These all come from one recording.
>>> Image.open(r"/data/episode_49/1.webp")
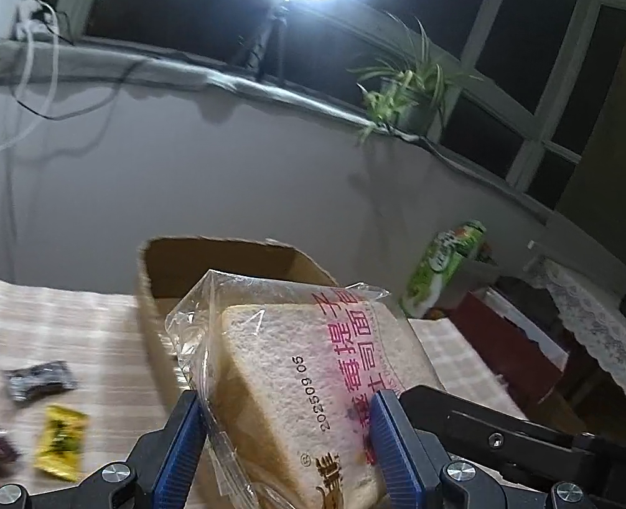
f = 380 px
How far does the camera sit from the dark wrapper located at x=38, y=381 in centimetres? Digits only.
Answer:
19.1
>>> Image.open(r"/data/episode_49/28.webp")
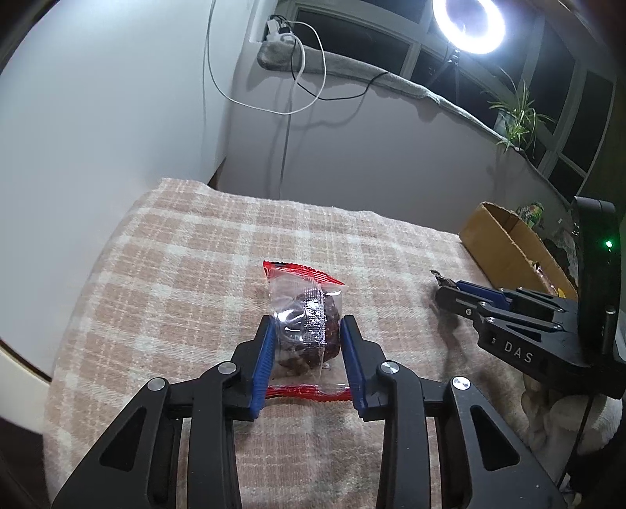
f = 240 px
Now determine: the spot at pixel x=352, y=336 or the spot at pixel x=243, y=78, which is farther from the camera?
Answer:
spot at pixel x=243, y=78
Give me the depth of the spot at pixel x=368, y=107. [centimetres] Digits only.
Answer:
49.6
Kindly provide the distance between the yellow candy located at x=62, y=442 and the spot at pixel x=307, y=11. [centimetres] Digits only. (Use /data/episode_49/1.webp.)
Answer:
147.6
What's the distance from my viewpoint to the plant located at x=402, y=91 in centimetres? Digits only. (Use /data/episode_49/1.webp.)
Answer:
68.3
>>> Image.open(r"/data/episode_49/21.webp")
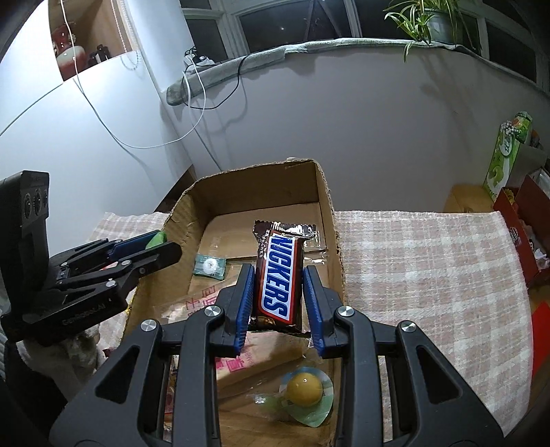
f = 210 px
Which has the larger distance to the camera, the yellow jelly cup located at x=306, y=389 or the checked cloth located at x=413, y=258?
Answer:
checked cloth
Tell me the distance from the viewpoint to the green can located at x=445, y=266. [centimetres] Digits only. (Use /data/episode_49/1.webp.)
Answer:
91.6
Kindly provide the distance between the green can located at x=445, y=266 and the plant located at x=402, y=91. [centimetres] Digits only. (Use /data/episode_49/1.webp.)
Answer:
44.2
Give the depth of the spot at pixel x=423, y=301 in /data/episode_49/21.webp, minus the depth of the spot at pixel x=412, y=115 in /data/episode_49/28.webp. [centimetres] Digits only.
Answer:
-35.9
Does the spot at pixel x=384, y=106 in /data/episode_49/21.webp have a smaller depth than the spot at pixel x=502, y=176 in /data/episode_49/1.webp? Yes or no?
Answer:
yes
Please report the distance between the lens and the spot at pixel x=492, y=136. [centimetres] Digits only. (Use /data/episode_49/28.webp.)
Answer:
51.2
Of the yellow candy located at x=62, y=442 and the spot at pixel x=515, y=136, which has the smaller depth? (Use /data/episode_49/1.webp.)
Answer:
yellow candy located at x=62, y=442
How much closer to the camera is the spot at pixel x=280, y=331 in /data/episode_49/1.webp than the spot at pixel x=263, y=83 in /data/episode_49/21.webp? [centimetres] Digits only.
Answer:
36.8
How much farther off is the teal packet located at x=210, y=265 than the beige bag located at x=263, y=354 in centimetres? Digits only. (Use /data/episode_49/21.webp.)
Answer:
10.0
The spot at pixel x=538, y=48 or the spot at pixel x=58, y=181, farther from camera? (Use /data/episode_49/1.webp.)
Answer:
spot at pixel x=538, y=48
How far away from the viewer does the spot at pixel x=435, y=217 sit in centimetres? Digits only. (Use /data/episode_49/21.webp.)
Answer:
19.5
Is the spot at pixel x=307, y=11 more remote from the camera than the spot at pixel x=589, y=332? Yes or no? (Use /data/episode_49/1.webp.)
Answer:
yes
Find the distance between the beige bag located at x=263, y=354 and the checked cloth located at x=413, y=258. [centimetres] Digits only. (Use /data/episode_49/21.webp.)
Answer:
16.1
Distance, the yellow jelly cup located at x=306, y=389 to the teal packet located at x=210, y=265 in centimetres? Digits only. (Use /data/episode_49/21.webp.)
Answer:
16.0
